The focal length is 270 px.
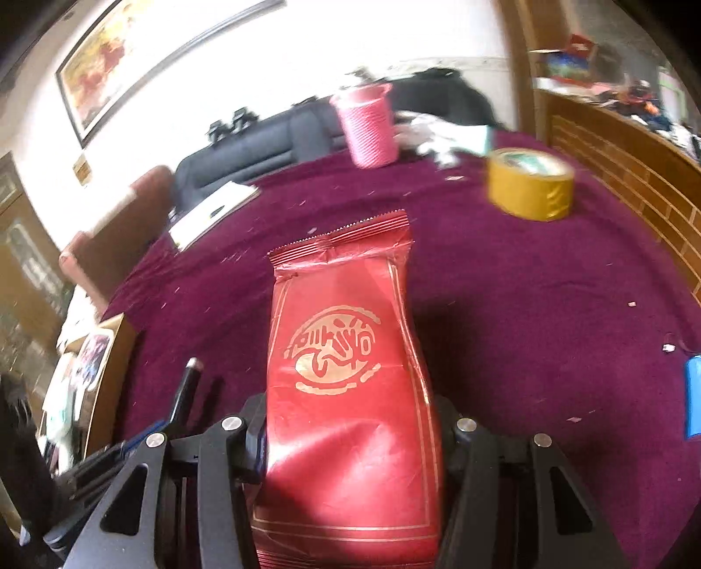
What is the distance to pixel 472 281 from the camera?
0.205m

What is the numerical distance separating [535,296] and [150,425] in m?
0.362

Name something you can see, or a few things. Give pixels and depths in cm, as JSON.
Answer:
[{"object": "yellow tape roll", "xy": [530, 184], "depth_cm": 21.3}, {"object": "red foil pouch", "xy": [350, 385], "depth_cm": 8.3}]

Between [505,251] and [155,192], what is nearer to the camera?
[505,251]

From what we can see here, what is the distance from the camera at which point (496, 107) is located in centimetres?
108.7

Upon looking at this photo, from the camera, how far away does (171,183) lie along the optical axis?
1412mm

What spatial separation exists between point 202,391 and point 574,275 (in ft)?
1.132

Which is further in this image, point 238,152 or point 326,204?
point 238,152

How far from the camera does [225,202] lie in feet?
1.644

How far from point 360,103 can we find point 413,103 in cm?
105.6

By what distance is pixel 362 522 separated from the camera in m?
0.054

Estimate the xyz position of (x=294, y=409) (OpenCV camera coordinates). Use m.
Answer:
(-0.017, 0.035, 0.080)

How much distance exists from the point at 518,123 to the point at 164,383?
1780mm

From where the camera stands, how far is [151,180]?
4.080ft

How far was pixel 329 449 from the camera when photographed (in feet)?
0.227

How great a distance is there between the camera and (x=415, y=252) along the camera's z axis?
248 mm

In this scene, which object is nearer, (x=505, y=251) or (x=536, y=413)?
(x=536, y=413)

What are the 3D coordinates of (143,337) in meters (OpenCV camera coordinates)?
(-0.275, 0.048, 0.288)
